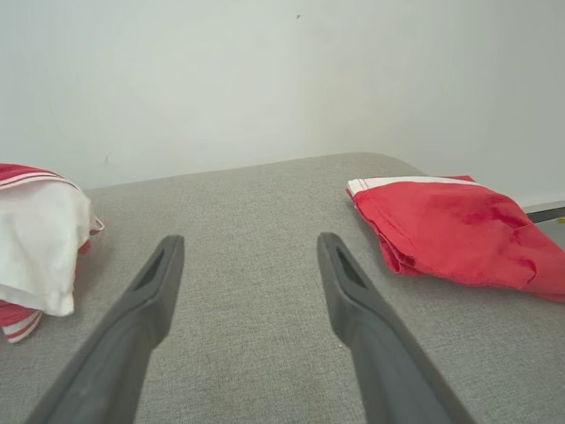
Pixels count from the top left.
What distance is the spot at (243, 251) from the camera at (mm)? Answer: 305
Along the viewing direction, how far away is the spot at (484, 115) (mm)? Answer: 743
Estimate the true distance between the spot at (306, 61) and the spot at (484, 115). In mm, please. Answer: 413
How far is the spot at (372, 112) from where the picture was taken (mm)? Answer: 687
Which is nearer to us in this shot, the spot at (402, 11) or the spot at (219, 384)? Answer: spot at (219, 384)
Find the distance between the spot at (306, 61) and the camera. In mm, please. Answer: 622
